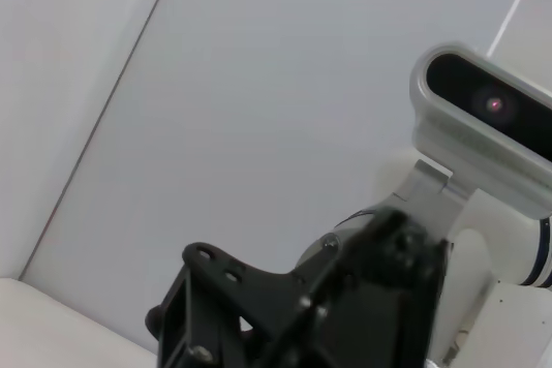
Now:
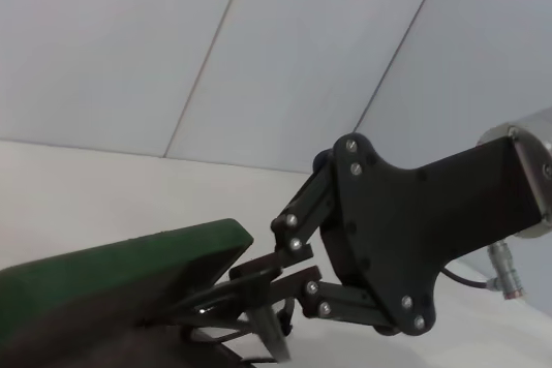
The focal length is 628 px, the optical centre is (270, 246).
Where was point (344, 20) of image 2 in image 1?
[14, 100]
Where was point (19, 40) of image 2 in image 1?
out of view
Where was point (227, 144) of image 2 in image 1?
out of view
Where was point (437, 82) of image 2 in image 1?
[139, 171]
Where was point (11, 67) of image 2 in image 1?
out of view
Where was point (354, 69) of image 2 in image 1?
[36, 156]
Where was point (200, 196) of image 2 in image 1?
out of view
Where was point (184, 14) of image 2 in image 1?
out of view
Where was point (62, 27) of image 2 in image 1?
out of view
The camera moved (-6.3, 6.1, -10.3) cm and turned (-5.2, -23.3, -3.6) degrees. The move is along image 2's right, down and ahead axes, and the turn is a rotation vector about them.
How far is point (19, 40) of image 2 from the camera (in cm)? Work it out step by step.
Match in image 1: out of view, so can't triangulate
Estimated depth ≈ 43.6 cm
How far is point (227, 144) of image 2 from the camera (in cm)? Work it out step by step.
Match in image 1: out of view, so can't triangulate
Estimated depth ≈ 69.4 cm
